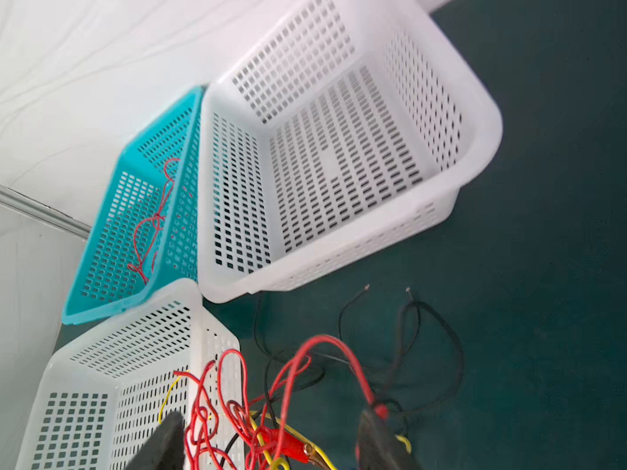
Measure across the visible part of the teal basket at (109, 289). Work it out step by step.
Real size ≈ 33.5 cm
Edges: (124, 311), (201, 88)
Size in the image = √((201 - 124)² + (311 - 88)²) = 236 px
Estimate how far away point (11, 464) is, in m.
0.65
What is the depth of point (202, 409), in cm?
24.0
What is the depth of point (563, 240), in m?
0.22
